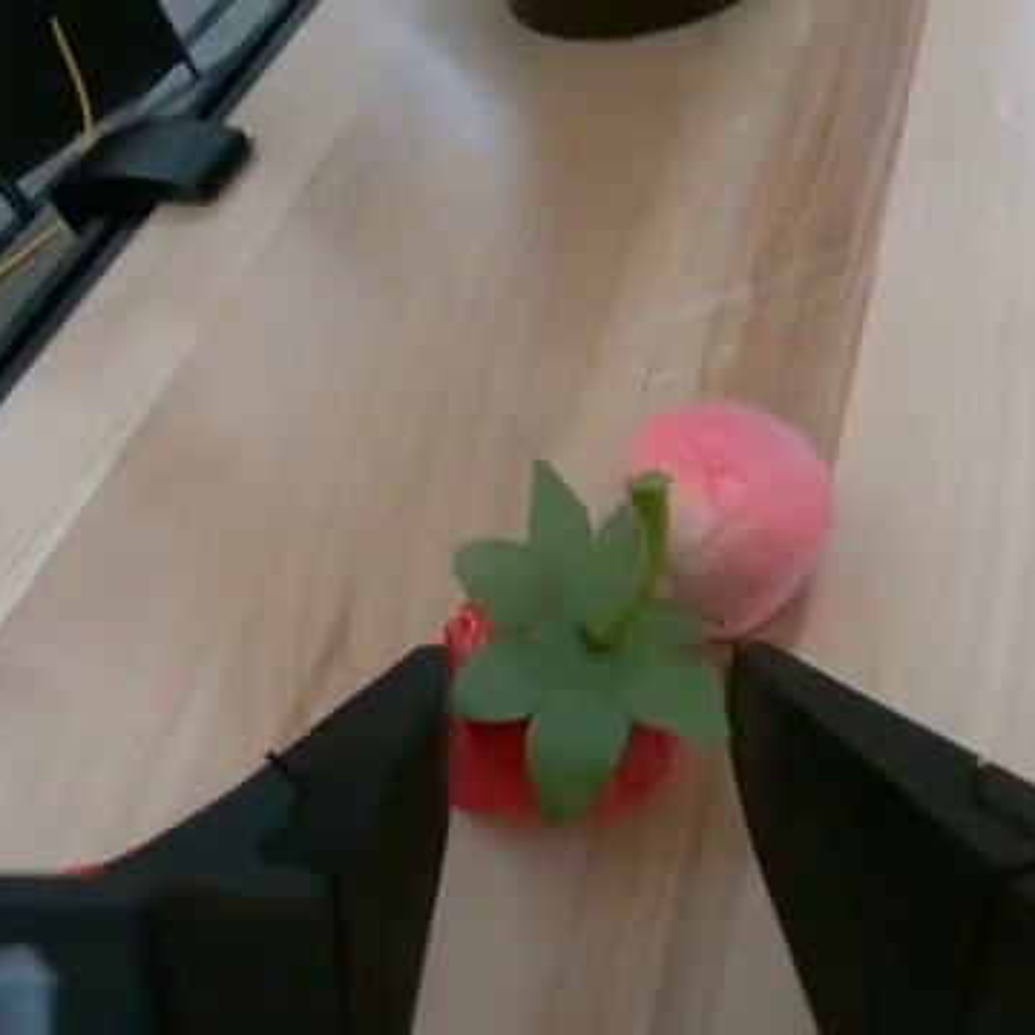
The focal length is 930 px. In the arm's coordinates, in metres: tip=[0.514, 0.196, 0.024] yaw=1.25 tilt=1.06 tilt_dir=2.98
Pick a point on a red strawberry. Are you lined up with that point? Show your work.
Red strawberry: pixel (564, 731)
Spot straight below the gripper: (587, 680)
Gap right in the image ≈ -0.003 m
Gap up in the image ≈ -0.007 m
Image right, in the arm's axes = (cos(yaw), sin(yaw)) = (cos(1.25), sin(1.25)) = (0.315, 0.949)
Image up, in the arm's axes = (-sin(yaw), cos(yaw)) = (-0.949, 0.315)
Move = gap right × image right + gap up × image up = -0.003 × (0.315, 0.949) + (-0.007) × (-0.949, 0.315) = (0.006, -0.005) m
New position = tip + move = (0.514, 0.196) + (0.006, -0.005) = (0.520, 0.191) m
Length of the move = √(0.006² + (-0.005)²) = 0.008 m
Lined up (within 0.02 m)? 0.008 < 0.02, so yes
